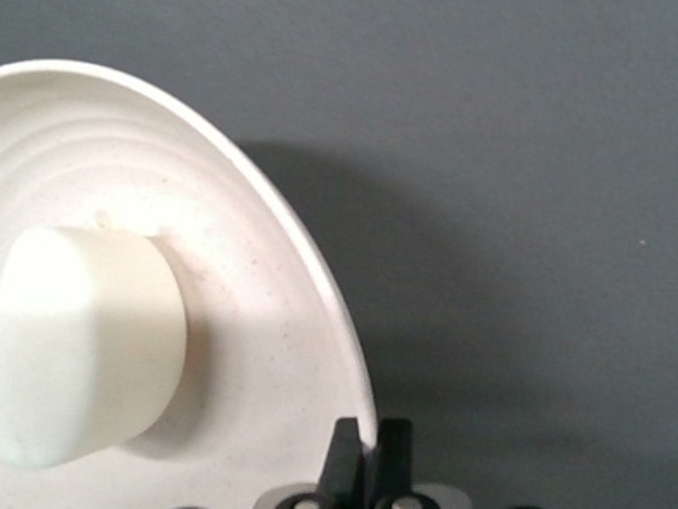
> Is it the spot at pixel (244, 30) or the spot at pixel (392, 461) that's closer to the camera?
the spot at pixel (392, 461)
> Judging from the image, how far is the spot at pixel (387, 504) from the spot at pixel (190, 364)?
90 mm
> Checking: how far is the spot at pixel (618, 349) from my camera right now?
210 mm
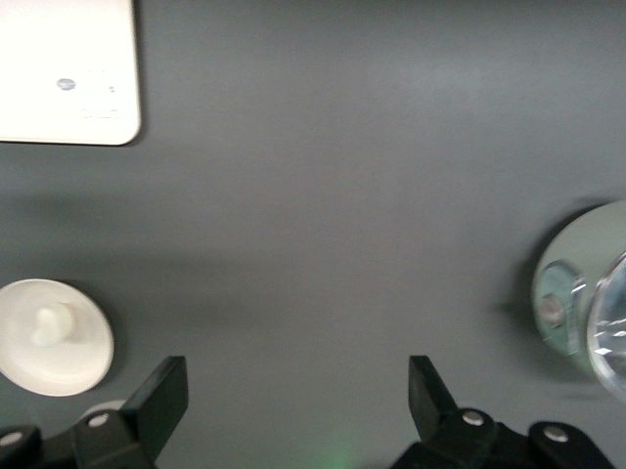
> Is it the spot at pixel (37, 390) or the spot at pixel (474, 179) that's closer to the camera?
the spot at pixel (474, 179)
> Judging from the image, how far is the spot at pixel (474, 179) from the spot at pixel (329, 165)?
205 mm
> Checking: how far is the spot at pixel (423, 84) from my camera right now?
503 mm
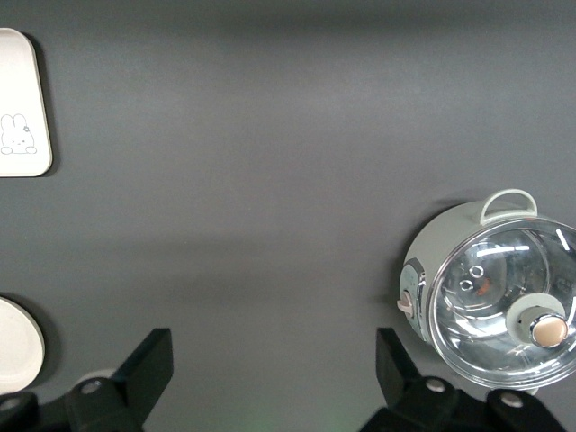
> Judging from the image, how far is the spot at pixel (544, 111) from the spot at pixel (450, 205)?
195 mm
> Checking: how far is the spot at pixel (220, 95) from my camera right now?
536 mm
